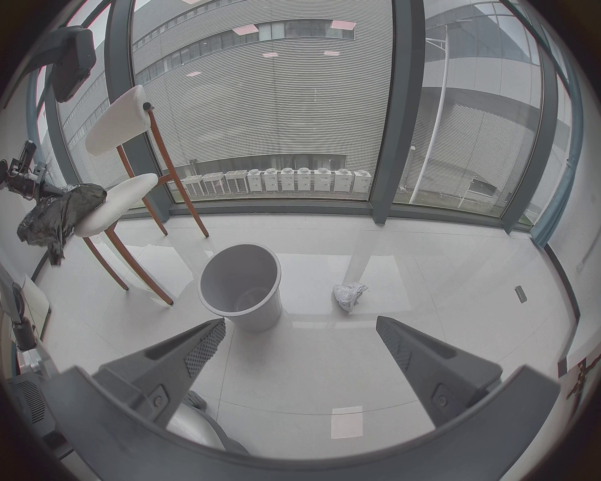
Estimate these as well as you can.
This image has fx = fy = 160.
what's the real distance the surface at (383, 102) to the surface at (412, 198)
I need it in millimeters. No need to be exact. 619
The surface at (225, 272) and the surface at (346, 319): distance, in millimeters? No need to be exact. 444
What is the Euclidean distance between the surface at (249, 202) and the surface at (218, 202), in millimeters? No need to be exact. 228
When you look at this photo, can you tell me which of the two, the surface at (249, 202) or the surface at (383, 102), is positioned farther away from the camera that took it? surface at (249, 202)
